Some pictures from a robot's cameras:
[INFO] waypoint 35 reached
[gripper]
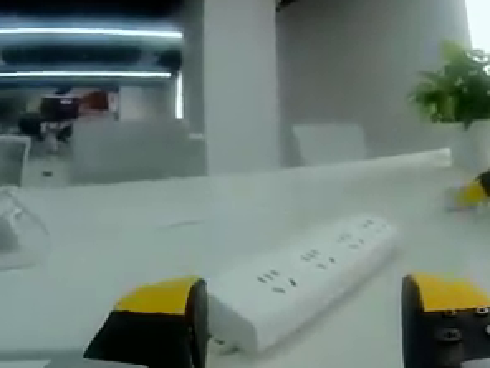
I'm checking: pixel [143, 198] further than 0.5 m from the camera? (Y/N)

Y

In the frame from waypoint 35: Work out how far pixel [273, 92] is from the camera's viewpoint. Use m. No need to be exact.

2.7 m

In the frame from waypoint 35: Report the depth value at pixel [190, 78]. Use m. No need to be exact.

2.7 m

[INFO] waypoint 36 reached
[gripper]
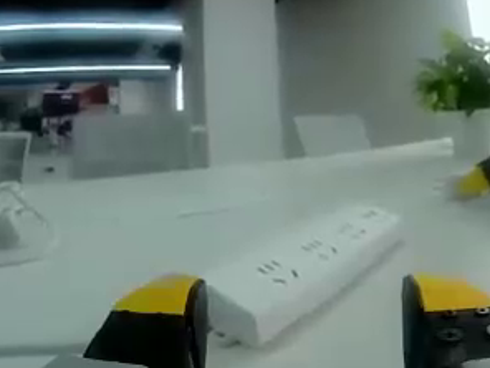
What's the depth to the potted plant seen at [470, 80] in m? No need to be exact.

0.7 m

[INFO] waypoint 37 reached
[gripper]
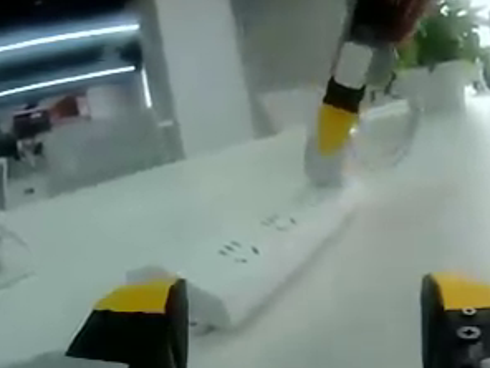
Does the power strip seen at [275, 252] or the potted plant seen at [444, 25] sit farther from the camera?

The potted plant

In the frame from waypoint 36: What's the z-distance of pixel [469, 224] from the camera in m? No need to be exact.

0.3 m

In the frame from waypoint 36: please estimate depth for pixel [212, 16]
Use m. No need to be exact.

2.4 m

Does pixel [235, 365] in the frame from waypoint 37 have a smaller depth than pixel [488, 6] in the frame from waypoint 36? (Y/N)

Y

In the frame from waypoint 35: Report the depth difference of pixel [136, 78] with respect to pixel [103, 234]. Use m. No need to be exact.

3.9 m

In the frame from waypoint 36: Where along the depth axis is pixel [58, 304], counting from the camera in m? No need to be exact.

0.2 m

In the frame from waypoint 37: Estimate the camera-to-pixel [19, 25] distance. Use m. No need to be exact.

3.0 m

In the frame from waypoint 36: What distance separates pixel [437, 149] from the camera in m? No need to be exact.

1.1 m

